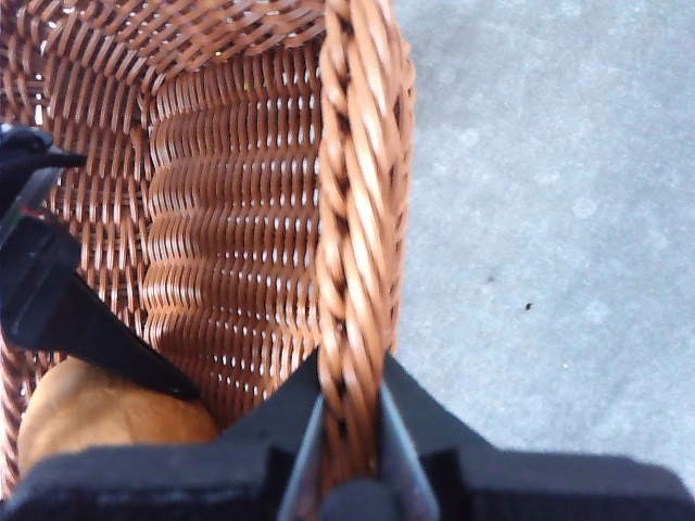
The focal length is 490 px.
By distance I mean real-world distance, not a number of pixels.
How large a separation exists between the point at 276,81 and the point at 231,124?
2.8 cm

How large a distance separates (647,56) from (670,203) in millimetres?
77

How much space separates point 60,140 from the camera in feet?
0.712

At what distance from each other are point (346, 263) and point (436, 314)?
202 millimetres

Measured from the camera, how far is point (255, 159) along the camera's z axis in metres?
0.196

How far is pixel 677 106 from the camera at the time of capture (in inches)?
9.64

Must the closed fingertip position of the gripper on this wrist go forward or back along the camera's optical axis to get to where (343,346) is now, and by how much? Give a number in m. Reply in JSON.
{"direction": "back", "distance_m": 0.037}

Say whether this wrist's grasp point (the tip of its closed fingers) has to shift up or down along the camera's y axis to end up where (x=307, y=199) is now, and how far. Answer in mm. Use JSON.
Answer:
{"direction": "up", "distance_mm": 48}

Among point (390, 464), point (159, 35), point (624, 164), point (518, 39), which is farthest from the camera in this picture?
point (518, 39)

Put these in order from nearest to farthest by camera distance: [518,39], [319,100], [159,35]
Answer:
[319,100] → [159,35] → [518,39]

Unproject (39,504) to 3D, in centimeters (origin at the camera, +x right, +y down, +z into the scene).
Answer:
(-3.4, 2.7, 5.3)

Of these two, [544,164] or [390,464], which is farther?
[544,164]

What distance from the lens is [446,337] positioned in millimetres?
286

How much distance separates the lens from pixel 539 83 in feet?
0.895

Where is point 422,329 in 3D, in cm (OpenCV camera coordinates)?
(4.0, 4.2, 29.3)

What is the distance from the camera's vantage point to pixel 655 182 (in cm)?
24.7

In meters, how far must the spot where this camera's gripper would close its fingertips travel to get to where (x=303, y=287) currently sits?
0.046

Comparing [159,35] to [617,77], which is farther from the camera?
[617,77]

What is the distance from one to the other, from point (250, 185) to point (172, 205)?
2.04 inches

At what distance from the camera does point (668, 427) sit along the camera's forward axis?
240mm

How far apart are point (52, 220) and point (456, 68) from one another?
0.230 metres

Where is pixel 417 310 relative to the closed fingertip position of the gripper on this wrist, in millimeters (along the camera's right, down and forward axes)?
(37, 6, 161)

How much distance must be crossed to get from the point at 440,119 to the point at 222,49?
14.1 cm

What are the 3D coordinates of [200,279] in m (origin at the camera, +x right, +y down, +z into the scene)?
(-0.066, 0.009, 0.207)

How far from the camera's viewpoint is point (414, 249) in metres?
0.297

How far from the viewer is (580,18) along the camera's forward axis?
0.871ft

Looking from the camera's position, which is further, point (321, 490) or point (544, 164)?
point (544, 164)
